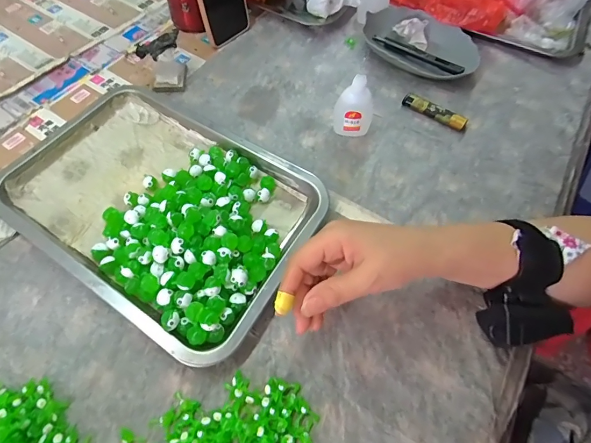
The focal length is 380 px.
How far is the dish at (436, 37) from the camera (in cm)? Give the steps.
Edges: (366, 20), (477, 69)
Physical size ≈ 17.5 cm
Apparent size = √((477 − 366)² + (69 − 20)²) = 121 px
Depth = focal length × physical size / apparent size = 380 × 17.5 / 121 = 55.0 cm
